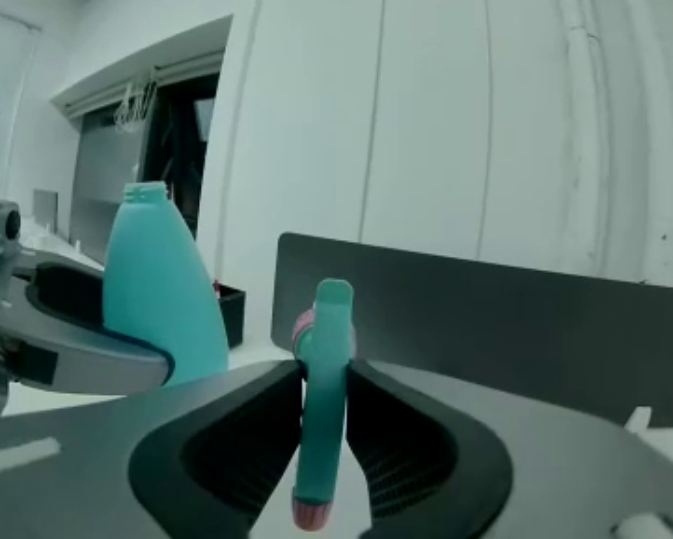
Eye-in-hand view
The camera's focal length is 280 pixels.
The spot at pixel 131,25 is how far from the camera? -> That's 913 millimetres.
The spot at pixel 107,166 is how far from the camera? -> That's 1447 millimetres.
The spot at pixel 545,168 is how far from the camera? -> That's 531 millimetres.
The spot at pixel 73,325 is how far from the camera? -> That's 117 millimetres.
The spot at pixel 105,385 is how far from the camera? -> That's 115 millimetres.
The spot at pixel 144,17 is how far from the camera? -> That's 874 millimetres.
